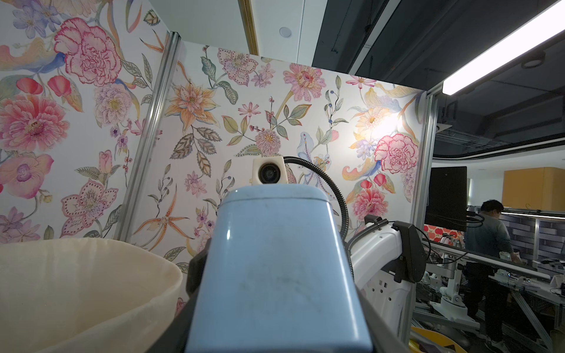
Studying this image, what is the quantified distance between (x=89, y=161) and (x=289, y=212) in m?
0.737

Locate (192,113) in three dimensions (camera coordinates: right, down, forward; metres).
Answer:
(-0.344, -0.214, 0.783)

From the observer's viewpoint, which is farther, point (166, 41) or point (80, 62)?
point (166, 41)

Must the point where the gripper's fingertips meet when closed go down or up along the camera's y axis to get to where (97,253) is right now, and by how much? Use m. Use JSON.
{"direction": "down", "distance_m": 0.086}

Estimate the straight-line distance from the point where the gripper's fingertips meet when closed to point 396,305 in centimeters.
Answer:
40.1

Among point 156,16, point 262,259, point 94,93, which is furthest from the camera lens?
point 156,16

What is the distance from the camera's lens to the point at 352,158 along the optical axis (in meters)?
0.759

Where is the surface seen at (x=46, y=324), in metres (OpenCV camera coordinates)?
(-0.350, 0.215, 0.296)

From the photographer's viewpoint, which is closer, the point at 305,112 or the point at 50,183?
the point at 50,183

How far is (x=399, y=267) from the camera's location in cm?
38.2

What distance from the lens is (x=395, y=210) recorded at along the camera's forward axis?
2.422 feet

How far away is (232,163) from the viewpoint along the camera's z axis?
762 mm

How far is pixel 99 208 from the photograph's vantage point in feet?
2.056

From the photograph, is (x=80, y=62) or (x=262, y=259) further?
(x=80, y=62)

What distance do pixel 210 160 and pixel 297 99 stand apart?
0.410 m

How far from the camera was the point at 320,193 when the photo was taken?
8.3 cm

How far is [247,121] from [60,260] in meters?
0.603

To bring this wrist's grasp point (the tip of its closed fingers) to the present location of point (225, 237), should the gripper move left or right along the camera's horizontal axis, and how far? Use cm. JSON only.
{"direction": "left", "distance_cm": 1.9}

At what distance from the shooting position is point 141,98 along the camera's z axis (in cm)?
71.3

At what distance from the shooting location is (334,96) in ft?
2.575

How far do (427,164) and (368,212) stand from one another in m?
0.271

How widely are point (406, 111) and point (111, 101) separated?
1.020m

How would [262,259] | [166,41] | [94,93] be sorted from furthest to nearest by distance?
[166,41] → [94,93] → [262,259]

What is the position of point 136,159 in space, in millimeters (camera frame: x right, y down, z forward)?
(-534, -44, 736)

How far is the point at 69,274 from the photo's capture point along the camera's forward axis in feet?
1.073

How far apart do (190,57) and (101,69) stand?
33.5cm

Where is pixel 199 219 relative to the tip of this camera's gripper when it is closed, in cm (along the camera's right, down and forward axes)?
(-30.3, 11.7, 64.6)
